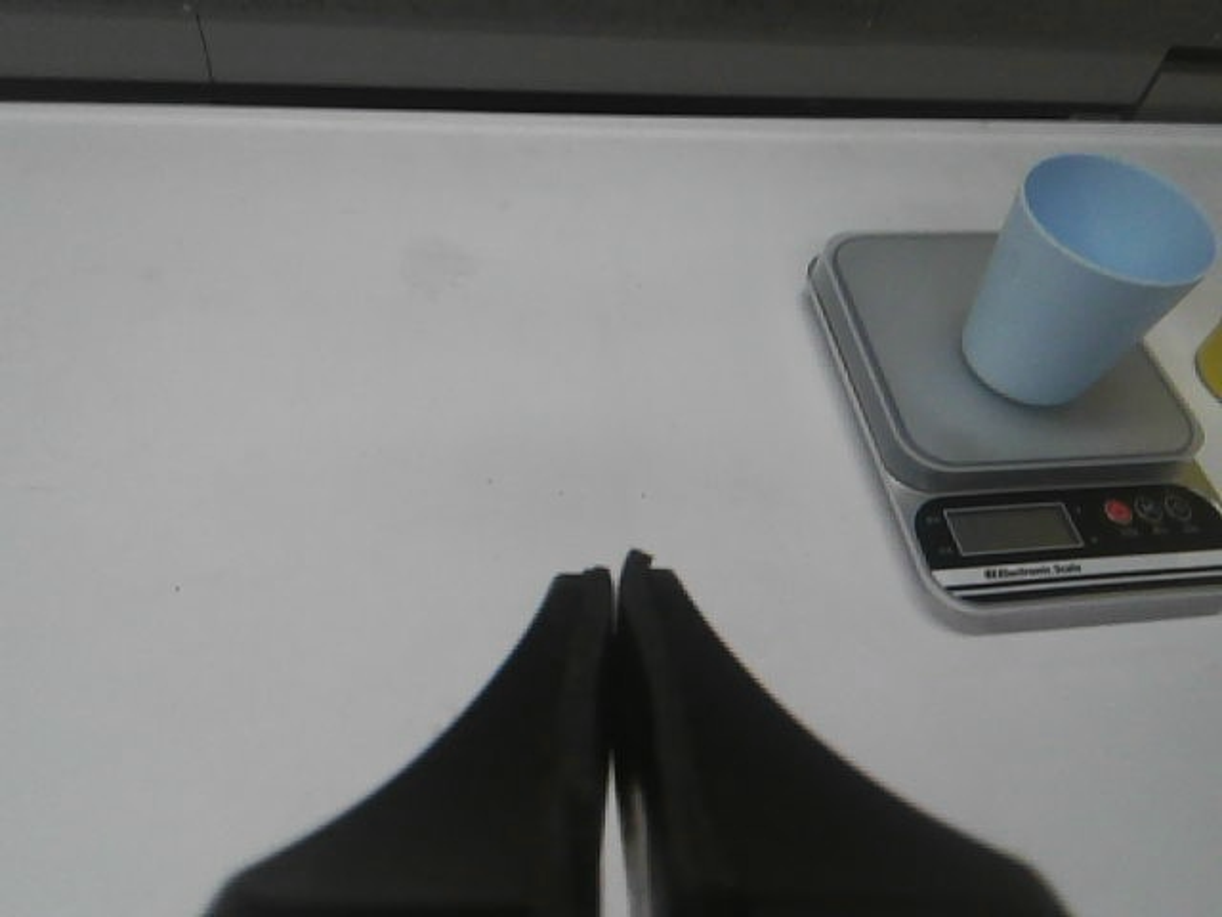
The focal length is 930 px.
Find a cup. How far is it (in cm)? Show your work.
Position in the image: (1100, 247)
Endpoints: (1027, 402), (1143, 169)
Apparent size = √((1143 - 1027)² + (402 - 169)²) = 260 px
Actual size ≈ 10.2 cm
Distance = focal length · actual size / apparent size = 930 · 10.2 / 260 = 36.5 cm
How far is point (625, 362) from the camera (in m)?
0.45
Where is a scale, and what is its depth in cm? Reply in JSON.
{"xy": [1072, 514], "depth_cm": 39.2}
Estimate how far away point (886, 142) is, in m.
0.59
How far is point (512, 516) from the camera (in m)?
0.39
